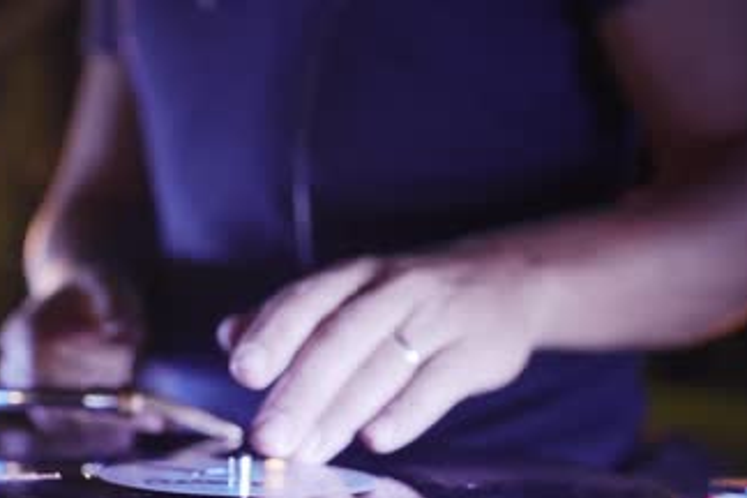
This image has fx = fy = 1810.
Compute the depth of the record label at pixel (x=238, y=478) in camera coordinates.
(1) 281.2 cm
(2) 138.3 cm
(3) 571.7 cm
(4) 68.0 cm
4
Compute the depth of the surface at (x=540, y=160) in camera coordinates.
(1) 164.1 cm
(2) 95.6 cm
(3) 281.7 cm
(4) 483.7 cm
2
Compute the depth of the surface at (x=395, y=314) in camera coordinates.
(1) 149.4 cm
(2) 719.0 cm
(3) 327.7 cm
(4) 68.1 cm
4
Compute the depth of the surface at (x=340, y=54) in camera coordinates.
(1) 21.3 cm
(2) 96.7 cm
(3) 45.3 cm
2
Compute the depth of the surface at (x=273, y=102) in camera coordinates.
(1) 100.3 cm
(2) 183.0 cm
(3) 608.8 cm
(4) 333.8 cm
1
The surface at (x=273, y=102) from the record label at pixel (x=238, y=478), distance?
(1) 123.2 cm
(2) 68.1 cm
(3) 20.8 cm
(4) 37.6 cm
4
